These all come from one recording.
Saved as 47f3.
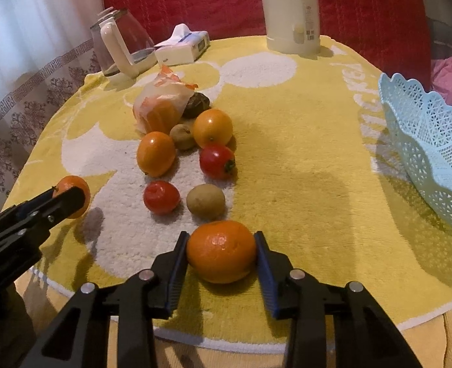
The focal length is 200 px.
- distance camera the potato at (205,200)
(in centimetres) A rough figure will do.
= 14
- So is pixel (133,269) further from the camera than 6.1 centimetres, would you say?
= Yes
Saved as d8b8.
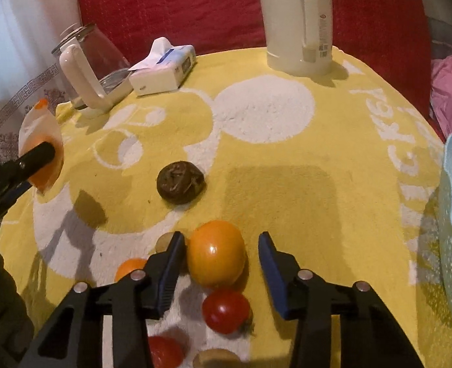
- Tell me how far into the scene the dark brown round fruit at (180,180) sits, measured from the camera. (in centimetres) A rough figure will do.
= 16
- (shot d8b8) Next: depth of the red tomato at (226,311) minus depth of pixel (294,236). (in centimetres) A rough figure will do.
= -4
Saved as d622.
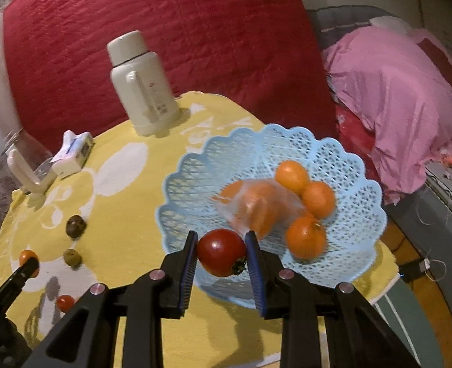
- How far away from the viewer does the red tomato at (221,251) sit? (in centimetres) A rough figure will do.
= 11
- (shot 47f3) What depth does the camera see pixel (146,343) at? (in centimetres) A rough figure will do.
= 4
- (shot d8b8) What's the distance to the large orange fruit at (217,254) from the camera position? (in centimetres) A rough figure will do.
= 11
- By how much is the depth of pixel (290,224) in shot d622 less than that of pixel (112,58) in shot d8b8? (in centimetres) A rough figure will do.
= 12
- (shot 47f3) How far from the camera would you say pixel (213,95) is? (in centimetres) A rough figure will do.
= 26
